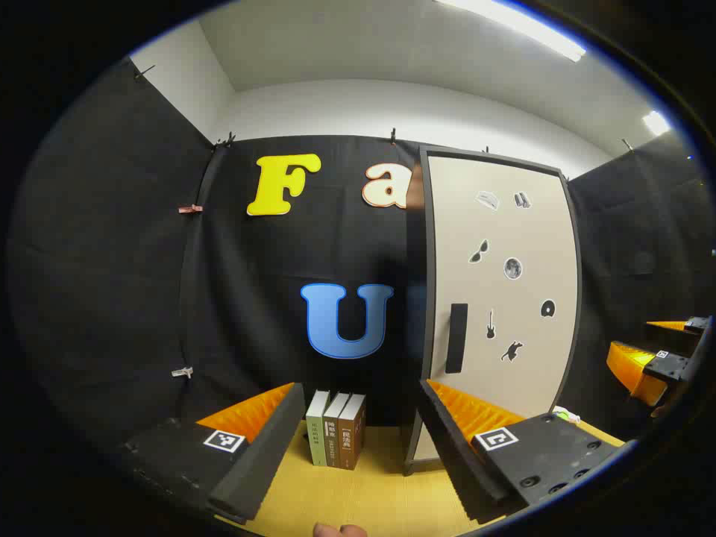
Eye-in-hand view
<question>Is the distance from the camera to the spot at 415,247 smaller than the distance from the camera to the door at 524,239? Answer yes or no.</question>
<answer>no</answer>
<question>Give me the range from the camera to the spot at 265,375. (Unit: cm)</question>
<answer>75.5 cm</answer>
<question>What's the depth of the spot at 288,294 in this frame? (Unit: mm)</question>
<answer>815 mm</answer>
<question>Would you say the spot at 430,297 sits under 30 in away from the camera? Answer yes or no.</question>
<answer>yes</answer>
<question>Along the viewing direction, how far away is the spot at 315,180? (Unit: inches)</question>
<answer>34.2 in</answer>
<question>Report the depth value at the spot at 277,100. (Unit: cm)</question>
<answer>95.0 cm</answer>
